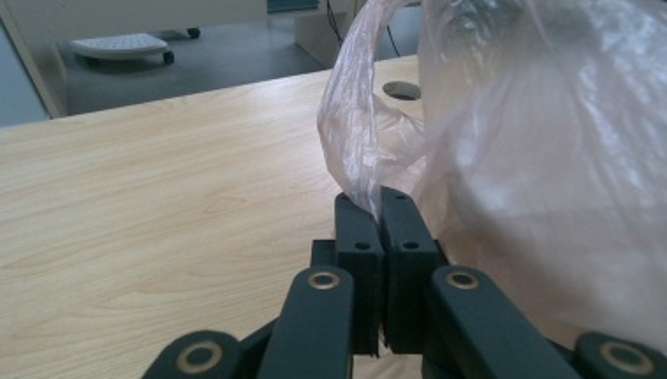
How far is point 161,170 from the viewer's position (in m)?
0.315

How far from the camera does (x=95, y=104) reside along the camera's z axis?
4.846ft

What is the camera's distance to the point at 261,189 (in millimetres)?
306

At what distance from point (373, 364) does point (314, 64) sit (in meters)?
1.844

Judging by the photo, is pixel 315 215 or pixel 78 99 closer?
pixel 315 215

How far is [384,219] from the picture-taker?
9.3cm

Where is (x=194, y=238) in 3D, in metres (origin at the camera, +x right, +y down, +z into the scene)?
(-0.096, 0.034, 0.262)

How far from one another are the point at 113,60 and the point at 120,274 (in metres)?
1.883

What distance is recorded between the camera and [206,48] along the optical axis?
6.402 feet

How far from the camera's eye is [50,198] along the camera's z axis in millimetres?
281

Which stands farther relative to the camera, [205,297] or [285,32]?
[285,32]

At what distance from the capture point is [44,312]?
212 mm

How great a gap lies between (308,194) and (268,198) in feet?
0.105

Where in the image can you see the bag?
(555, 163)

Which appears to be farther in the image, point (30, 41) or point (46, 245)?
point (30, 41)

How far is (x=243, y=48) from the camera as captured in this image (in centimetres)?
198.6

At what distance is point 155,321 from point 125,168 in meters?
0.154

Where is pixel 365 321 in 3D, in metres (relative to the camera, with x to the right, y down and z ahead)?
(0.007, 0.028, 0.079)
